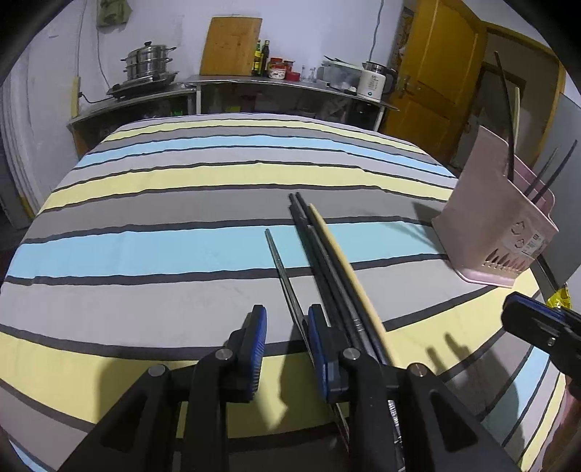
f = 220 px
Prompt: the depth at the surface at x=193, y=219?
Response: Around 17 centimetres.

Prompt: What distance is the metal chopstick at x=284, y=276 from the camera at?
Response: Around 15 centimetres.

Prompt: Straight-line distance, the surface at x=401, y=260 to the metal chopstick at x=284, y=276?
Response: Around 10 centimetres.

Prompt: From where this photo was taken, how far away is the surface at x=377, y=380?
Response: Around 6 centimetres.

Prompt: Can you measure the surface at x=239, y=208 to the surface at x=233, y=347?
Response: Around 13 centimetres.

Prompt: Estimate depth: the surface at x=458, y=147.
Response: Around 234 centimetres.

